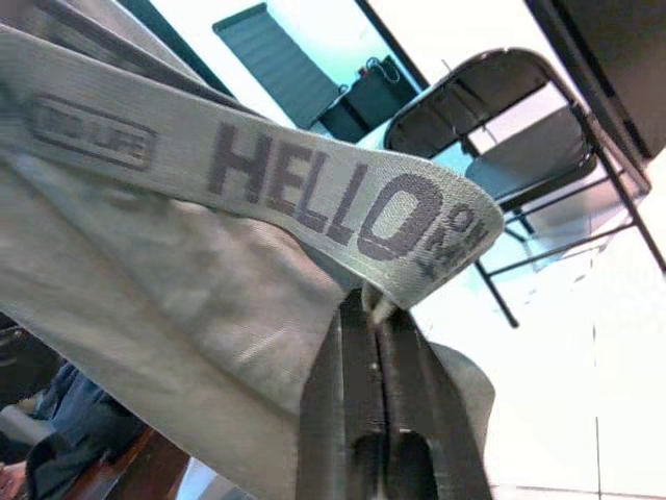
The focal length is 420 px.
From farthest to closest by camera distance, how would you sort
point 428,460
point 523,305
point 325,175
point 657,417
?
point 523,305, point 657,417, point 325,175, point 428,460

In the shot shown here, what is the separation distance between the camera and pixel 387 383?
0.237 feet

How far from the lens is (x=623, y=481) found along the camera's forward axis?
0.751 meters

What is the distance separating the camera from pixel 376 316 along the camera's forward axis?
88 millimetres

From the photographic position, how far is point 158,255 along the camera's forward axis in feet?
0.388

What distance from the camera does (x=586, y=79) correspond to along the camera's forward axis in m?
1.012

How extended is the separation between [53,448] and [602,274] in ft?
3.987

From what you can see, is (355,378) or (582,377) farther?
(582,377)

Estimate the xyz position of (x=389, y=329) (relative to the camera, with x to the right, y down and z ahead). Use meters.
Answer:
(0.011, 0.018, 0.084)

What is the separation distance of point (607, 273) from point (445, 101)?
22.65 inches

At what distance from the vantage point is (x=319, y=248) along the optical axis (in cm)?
10.8

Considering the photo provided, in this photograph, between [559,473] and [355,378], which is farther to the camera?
[559,473]

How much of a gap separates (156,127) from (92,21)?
28mm

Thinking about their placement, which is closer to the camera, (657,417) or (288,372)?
(288,372)

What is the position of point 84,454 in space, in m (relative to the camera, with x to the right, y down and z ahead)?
(-0.423, 0.367, 0.711)

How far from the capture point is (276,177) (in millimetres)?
110

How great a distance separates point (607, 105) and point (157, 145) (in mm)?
1219

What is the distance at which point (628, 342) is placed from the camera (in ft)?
2.903

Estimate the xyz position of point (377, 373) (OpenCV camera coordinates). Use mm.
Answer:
(8, 24, 74)

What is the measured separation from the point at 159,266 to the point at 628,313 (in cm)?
107.4

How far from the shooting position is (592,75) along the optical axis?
3.398 feet

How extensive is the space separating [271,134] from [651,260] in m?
1.133

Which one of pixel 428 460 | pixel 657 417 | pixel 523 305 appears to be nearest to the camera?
pixel 428 460
